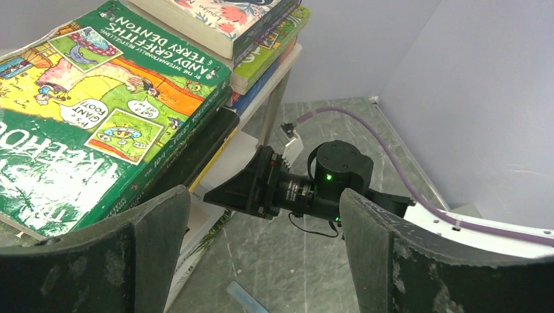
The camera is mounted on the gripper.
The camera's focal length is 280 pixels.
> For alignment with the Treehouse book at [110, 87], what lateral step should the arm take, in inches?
4.9in to the left
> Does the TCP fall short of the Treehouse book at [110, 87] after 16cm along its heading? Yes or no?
no
